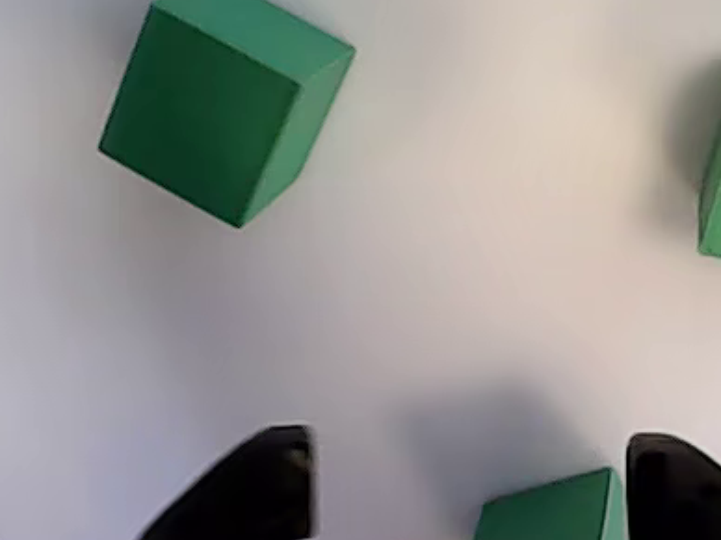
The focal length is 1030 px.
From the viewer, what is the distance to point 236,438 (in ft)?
0.566

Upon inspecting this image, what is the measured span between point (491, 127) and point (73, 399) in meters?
0.094

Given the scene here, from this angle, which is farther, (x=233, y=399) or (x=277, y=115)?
(x=233, y=399)

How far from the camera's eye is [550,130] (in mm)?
136

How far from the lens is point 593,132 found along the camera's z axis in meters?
0.134

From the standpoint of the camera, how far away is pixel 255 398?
0.551ft

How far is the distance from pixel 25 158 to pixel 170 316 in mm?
37

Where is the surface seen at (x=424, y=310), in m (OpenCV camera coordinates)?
(0.010, 0.006, 0.152)

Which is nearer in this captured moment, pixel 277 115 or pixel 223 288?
pixel 277 115

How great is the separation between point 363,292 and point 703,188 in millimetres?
53

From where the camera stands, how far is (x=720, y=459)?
146 mm

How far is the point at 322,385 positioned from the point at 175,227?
0.034 m

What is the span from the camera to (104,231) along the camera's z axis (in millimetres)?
164

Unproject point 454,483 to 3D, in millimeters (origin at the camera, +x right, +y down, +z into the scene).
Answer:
(15, 35, 162)

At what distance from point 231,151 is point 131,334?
62 millimetres

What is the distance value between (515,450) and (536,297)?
0.087 ft

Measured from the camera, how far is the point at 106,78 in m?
0.152

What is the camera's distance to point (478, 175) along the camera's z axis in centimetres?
14.2

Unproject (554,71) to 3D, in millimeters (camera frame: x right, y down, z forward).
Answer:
(26, -27, 133)

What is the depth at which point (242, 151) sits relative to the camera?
0.390 feet
